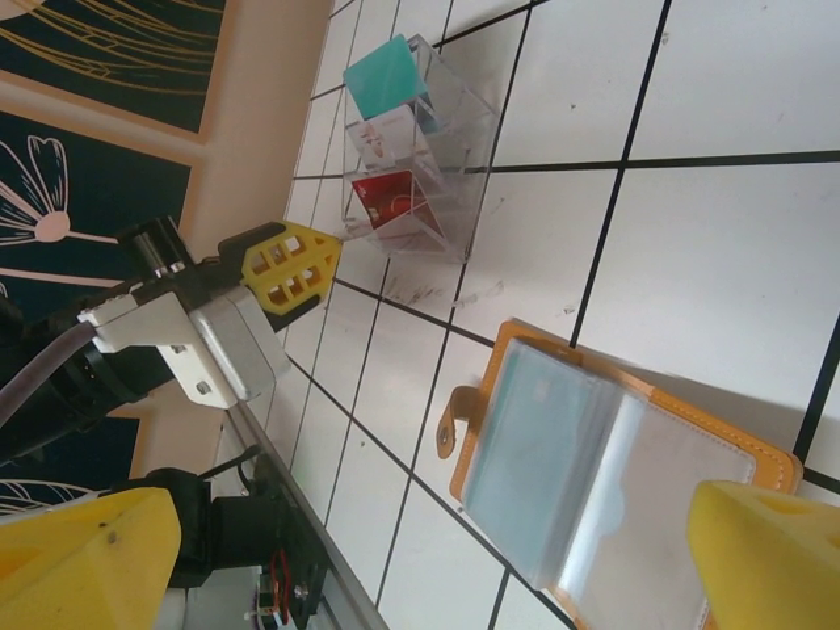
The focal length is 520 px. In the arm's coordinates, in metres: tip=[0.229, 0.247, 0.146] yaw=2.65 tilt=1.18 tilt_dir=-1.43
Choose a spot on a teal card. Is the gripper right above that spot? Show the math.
Teal card: at (386, 79)
Where the gripper would land: (781, 510)
Offset right in the image ≈ -0.128 m
Offset up in the image ≈ 0.251 m
Image right, in the arm's axes = (cos(yaw), sin(yaw)) = (cos(2.65), sin(2.65)) = (-0.882, 0.472)
Image up, in the arm's axes = (-sin(yaw), cos(yaw)) = (-0.472, -0.882)
Move = offset right × image right + offset up × image up = -0.128 × (-0.882, 0.472) + 0.251 × (-0.472, -0.882) = (-0.006, -0.282) m
Target = tip + move = (0.229, 0.247) + (-0.006, -0.282) = (0.223, -0.035) m
Distance to move = √((-0.006)² + (-0.282)²) = 0.282 m
Lined up (within 0.02 m)? 0.282 ≥ 0.02, so no
